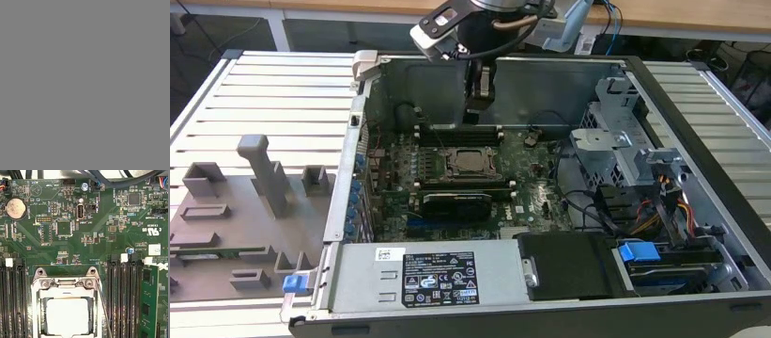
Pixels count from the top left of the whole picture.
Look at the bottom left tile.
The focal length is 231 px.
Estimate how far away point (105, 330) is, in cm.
25.3
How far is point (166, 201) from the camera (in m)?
0.239
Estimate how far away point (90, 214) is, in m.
0.239
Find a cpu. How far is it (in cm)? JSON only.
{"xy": [67, 317], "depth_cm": 24.3}
